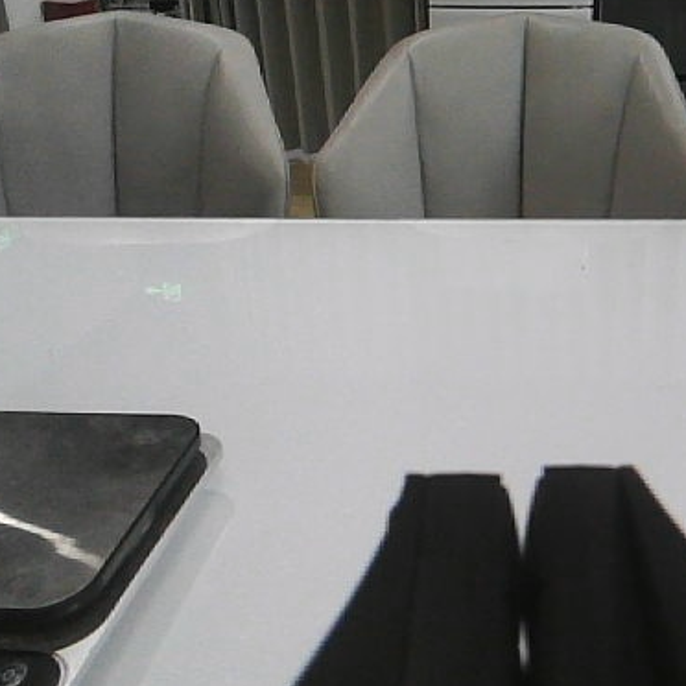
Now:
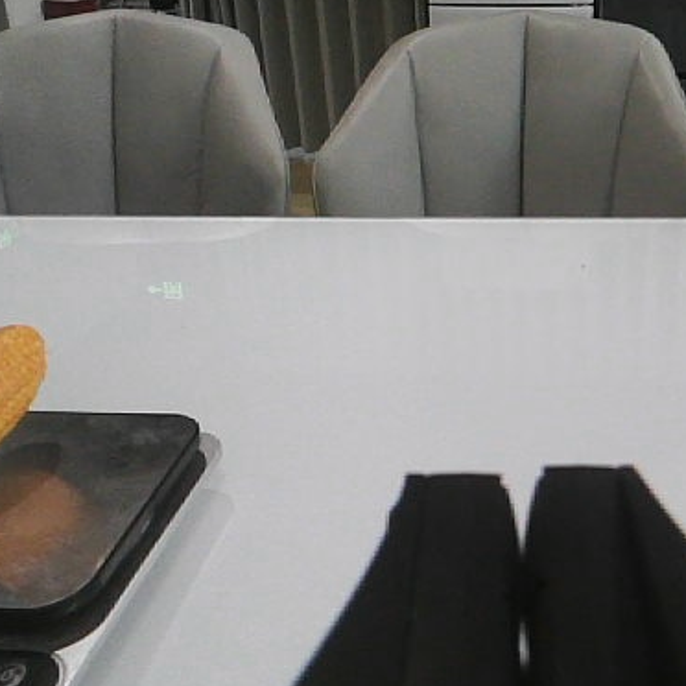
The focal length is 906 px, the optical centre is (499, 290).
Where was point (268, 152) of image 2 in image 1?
[267, 153]
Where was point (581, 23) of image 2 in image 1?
[581, 25]
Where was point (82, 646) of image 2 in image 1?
[82, 646]
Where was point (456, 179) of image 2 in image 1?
[456, 181]
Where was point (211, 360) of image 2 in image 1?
[211, 361]
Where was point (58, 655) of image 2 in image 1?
[59, 655]
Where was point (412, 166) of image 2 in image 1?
[411, 168]
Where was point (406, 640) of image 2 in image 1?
on the gripper
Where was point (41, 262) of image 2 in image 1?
[41, 263]
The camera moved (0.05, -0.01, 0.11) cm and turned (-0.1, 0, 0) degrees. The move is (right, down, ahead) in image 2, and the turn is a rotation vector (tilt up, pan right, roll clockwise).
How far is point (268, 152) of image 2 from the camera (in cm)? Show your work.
Same point in image 1: (267, 153)
Lens distortion: small
Corrected for the turn = (267, 153) rotated by (0.1, 0, 0) degrees = (267, 151)
Parallax in x = 267 - 268 = -1 px, too small to triangulate
Estimated depth ≈ 109.9 cm
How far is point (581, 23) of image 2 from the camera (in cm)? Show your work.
Same point in image 1: (581, 25)
Lens distortion: small
Corrected for the turn = (581, 25) rotated by (0.1, 0, 0) degrees = (581, 23)
Parallax in x = 581 - 581 = 0 px, too small to triangulate
Estimated depth ≈ 116.9 cm
